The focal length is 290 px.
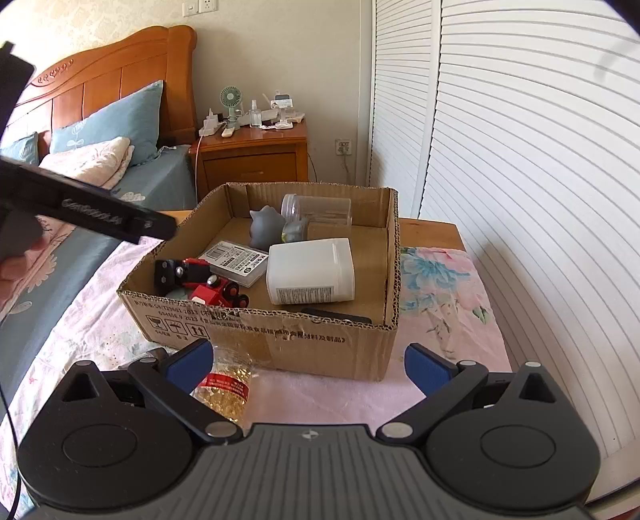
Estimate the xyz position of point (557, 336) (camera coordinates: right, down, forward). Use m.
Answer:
(0.337, 0.084, 0.296)

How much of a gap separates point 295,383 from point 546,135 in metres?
0.443

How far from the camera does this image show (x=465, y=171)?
0.522m

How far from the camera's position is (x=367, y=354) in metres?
0.216

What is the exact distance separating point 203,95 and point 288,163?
620 millimetres

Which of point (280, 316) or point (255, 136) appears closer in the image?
point (280, 316)

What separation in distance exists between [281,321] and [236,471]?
0.541 ft

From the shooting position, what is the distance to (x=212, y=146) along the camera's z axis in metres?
1.038

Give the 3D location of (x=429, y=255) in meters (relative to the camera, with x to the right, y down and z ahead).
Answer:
(0.162, -0.026, 0.382)

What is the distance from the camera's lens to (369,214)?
0.405m

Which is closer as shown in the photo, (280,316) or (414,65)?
(280,316)

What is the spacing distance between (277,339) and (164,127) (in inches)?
51.69

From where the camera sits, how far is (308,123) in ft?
4.470

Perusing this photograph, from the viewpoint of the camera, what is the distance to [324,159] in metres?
1.496

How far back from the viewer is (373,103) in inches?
48.25

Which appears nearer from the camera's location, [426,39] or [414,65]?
[426,39]

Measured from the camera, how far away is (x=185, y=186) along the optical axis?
1052 millimetres
